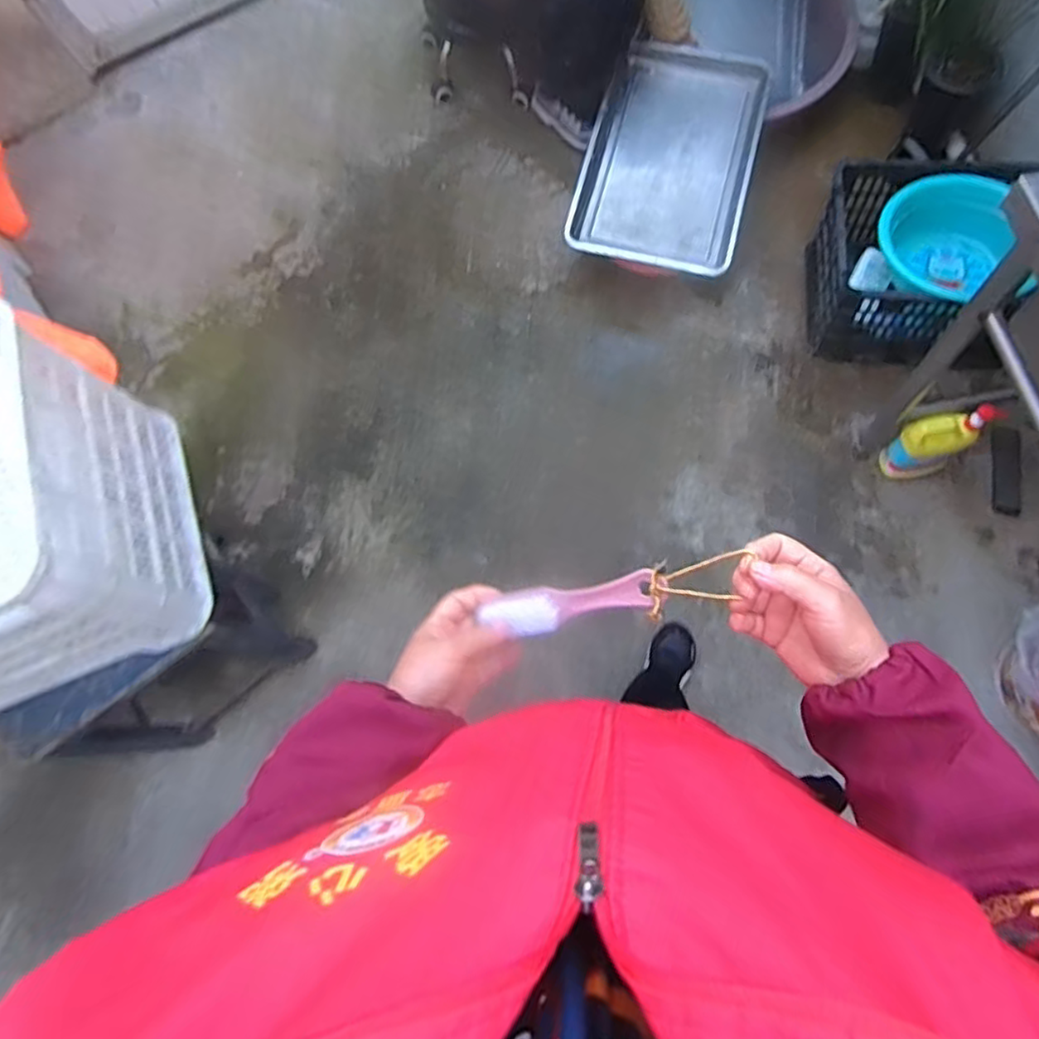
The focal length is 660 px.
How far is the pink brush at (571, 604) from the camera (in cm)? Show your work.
Edges: (477, 622), (651, 592)
Physical span across the view ≈ 14.0 cm
Span in pixels = sqrt((651 - 477)^2 + (622 - 592)^2) = 177 px
Distance from the camera = focal length * physical span / span in pixels = 660 * 14.0 / 177 = 52.2 cm
